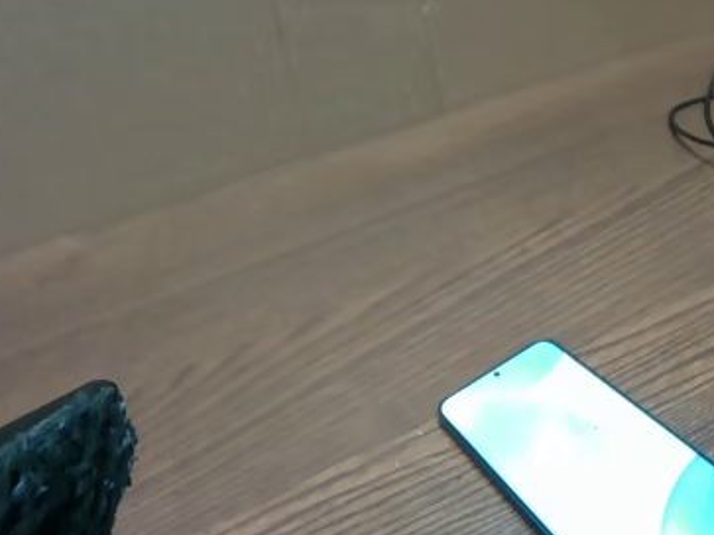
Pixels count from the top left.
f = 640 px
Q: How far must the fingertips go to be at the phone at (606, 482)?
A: About 8.0 in.
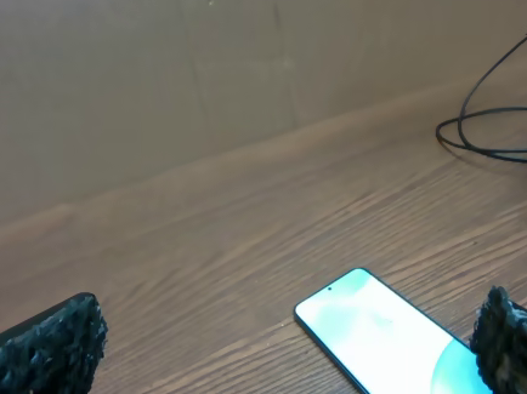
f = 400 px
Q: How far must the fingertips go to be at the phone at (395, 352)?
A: About 8.1 in.
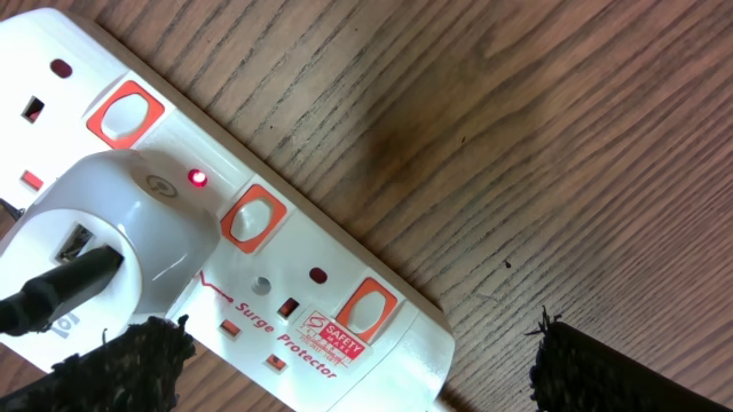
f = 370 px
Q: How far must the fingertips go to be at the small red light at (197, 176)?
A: About 3.2 in.
